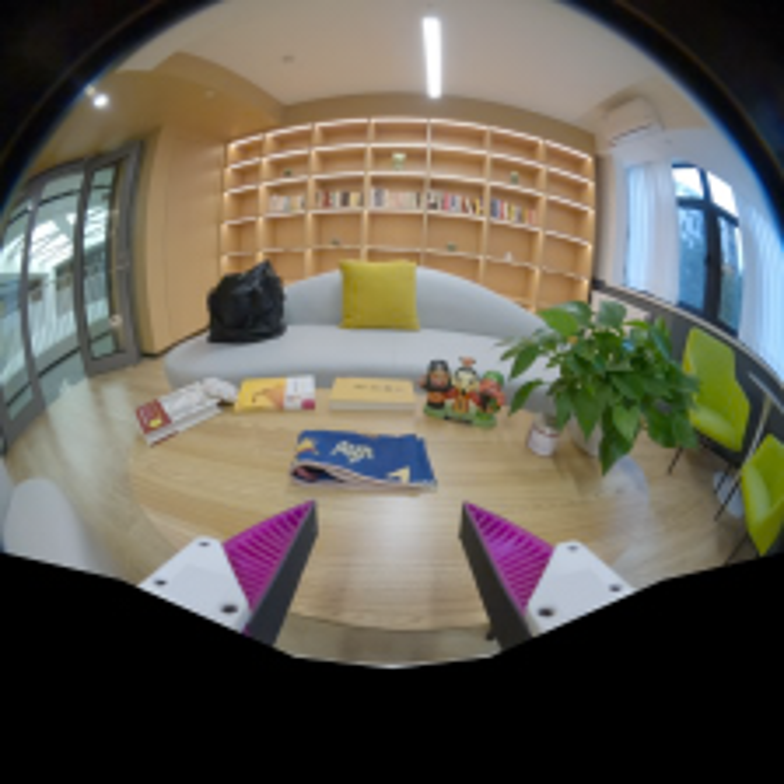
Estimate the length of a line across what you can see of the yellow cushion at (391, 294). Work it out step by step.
True size ≈ 36.3 cm
Endpoints: (346, 297), (416, 293)
Size in pixels = √((416 − 346)² + (297 − 293)²) = 70 px
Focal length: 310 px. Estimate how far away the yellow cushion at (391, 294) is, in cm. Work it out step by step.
Distance from the camera = focal length × true size ÷ size in pixels = 310 × 36.3 ÷ 70 = 160.8 cm
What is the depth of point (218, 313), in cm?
115.9
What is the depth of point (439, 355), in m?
1.269
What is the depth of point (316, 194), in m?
2.548
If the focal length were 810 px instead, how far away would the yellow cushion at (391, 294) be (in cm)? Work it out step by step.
Distance from the camera = focal length × true size ÷ size in pixels = 810 × 36.3 ÷ 70 = 420.0 cm
